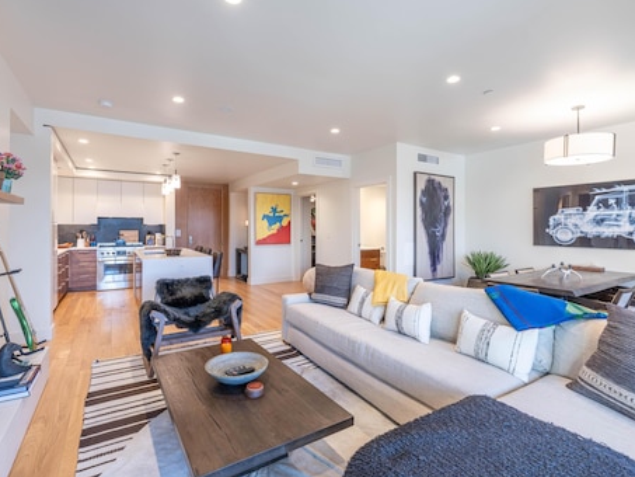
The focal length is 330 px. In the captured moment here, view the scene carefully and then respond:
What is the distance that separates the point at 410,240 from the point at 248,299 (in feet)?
9.83

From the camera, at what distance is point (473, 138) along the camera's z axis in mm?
5144

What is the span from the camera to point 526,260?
5.69 m

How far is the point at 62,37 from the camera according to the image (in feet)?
7.33

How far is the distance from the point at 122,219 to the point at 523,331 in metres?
7.49

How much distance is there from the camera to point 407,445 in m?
1.22

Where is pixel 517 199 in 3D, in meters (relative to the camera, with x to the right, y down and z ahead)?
(3.40, -0.68, 5.77)

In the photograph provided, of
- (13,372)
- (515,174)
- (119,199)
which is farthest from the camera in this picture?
(119,199)

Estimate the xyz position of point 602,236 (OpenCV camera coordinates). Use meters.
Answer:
(4.02, -0.05, 4.86)

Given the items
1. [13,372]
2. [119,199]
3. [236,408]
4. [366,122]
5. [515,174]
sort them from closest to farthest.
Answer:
1. [236,408]
2. [13,372]
3. [366,122]
4. [515,174]
5. [119,199]

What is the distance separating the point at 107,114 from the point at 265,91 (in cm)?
205

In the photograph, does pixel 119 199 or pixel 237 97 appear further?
pixel 119 199

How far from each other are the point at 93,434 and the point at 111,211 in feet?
19.6

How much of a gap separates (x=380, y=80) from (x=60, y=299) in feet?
19.7

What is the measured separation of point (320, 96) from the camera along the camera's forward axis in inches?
134

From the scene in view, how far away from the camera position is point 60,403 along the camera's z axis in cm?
237

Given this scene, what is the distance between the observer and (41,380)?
233cm

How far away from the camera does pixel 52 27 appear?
2.12 meters

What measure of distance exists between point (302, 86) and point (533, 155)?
4360 mm

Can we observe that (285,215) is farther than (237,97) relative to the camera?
Yes

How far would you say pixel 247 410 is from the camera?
1673 millimetres

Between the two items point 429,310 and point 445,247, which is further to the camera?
point 445,247

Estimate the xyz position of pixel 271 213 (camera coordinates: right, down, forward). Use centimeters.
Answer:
(-110, -59, 756)
